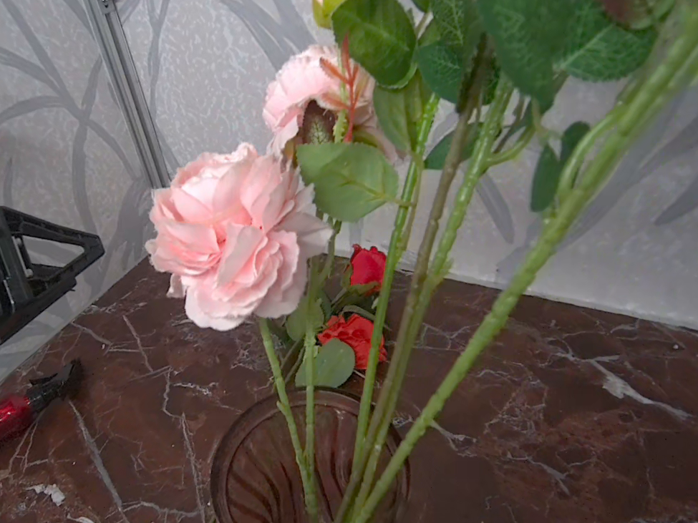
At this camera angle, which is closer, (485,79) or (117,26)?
(485,79)

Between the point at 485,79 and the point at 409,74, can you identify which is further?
the point at 409,74

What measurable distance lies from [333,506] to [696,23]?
0.245m

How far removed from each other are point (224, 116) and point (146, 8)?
188mm

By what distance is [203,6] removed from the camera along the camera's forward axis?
26.12 inches

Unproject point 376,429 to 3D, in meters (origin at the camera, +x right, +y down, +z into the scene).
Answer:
(0.011, 0.077, 0.241)

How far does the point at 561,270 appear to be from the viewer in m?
0.648

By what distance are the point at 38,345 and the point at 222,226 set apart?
28.31 inches

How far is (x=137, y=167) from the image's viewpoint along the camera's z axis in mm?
847

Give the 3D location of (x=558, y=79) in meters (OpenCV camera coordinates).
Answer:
(0.054, -0.046, 0.155)

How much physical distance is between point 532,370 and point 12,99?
0.749 meters

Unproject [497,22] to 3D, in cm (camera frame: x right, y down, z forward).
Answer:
(3.5, -5.6, 14.0)

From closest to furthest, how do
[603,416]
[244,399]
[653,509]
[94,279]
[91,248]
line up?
[91,248] < [653,509] < [603,416] < [244,399] < [94,279]

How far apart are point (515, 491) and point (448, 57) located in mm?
361

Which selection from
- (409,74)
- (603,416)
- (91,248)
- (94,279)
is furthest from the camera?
(94,279)

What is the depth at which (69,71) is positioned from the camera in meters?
0.699

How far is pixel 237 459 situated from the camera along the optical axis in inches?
9.81

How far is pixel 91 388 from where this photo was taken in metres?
0.566

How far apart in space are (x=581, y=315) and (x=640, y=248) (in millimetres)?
84

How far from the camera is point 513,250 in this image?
0.665m

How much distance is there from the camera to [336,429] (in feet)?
0.890

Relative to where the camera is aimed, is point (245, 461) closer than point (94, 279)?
Yes

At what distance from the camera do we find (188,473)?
0.468 m
